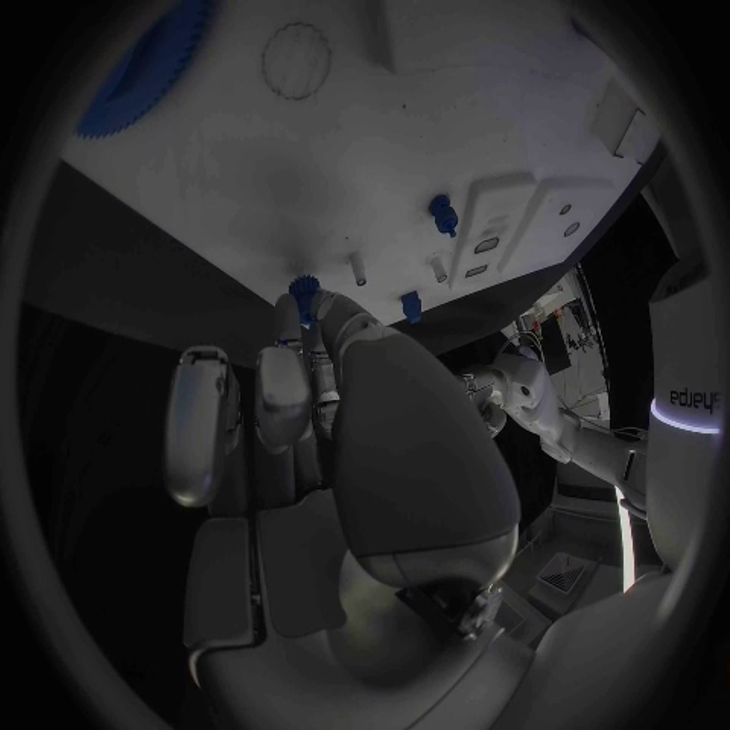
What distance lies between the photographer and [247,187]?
2.79 inches

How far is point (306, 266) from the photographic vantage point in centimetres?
13.4

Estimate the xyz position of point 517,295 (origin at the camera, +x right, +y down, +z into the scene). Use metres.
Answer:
(0.302, -0.106, 0.315)

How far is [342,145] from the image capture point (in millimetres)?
69

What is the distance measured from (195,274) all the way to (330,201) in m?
0.094

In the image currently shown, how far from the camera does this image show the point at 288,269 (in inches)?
5.11

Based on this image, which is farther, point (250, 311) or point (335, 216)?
point (250, 311)

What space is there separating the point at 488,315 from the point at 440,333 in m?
0.116

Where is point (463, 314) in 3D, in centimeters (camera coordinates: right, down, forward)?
(18.1, -7.1, 33.0)

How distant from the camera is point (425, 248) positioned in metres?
0.149

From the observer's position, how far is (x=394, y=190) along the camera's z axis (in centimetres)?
9.7

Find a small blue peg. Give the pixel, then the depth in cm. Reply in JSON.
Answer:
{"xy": [303, 288], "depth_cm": 13.3}

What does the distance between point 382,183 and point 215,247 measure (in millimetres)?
96

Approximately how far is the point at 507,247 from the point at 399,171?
0.147 m

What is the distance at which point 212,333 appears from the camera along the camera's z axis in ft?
0.550

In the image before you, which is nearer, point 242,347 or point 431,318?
point 242,347

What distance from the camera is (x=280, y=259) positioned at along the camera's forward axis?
11.9cm

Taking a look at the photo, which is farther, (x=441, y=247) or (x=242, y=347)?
(x=242, y=347)
